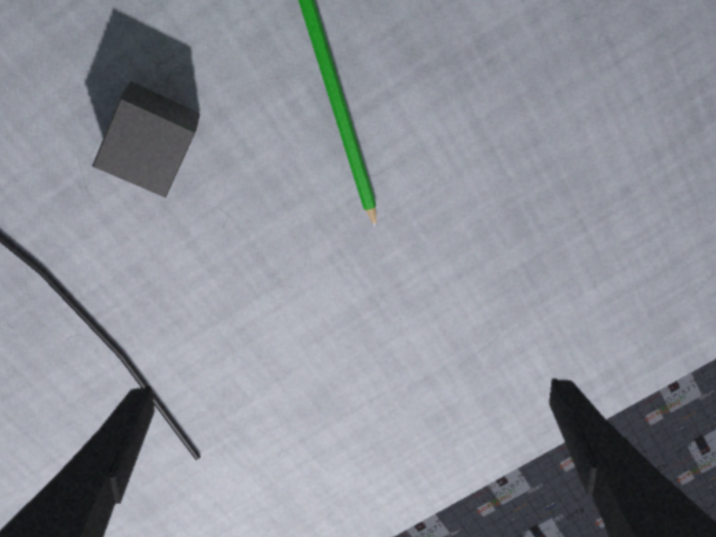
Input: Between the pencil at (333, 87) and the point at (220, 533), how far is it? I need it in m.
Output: ~0.286 m
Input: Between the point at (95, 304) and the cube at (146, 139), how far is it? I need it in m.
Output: ~0.110 m
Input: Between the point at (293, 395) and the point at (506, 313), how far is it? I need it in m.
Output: ~0.130 m
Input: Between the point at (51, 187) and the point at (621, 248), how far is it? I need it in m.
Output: ~0.303 m
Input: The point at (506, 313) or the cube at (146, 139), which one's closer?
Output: That would be the cube at (146, 139).
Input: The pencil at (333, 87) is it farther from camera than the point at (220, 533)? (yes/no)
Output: No.
